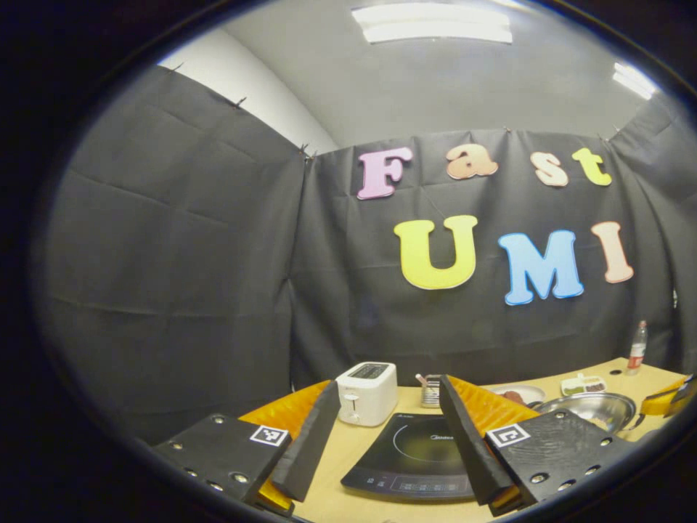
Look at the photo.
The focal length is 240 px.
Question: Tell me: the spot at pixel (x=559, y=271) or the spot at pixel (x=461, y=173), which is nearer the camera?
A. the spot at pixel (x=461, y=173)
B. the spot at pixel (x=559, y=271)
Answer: B

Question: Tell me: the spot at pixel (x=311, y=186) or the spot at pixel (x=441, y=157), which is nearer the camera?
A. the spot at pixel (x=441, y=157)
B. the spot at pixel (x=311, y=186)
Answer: A

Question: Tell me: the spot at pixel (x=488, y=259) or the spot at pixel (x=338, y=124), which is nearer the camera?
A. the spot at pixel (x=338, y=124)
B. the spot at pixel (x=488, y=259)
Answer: B

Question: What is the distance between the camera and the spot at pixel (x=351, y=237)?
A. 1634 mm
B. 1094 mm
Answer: B

